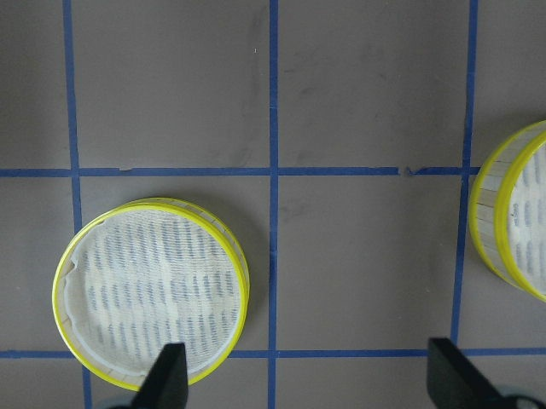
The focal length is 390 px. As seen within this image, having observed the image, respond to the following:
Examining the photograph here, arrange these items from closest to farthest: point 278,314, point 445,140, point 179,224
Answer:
1. point 179,224
2. point 445,140
3. point 278,314

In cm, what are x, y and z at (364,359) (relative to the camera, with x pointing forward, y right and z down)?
(51.7, 11.3, 20.7)

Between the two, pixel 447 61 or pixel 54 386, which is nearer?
pixel 447 61

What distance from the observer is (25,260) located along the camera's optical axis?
0.487 metres

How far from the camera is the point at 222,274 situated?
17.83 inches

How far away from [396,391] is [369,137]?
0.338 meters

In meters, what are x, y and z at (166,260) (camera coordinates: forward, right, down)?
(0.449, -0.127, 0.067)

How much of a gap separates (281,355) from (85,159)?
0.348 meters

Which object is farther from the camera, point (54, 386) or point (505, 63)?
point (54, 386)

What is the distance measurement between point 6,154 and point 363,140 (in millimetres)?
429

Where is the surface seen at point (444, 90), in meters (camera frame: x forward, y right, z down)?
(0.467, 0.198, -0.132)

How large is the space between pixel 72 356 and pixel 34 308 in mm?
78

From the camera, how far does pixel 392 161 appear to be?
47.9 cm

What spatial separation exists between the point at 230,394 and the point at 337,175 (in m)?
0.321

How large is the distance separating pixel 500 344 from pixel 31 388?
620 mm

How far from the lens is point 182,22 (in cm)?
45.1

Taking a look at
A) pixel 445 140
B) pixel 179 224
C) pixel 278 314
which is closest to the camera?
pixel 179 224

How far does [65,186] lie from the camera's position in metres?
0.476

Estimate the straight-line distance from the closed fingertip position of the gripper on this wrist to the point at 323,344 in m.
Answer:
0.378

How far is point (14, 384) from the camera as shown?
51.3cm

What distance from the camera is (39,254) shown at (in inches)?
19.12

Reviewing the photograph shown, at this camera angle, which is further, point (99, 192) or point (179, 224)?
point (99, 192)

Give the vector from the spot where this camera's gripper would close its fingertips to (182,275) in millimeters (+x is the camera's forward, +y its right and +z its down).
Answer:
(292, -121, 25)

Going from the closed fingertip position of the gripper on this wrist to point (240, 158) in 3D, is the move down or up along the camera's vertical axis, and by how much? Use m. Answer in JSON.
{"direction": "up", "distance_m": 0.112}

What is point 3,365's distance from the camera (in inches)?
20.02

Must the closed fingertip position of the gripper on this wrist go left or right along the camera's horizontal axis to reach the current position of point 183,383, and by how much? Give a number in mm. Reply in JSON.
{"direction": "left", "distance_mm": 45}

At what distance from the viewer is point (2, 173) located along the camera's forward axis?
1.551 feet
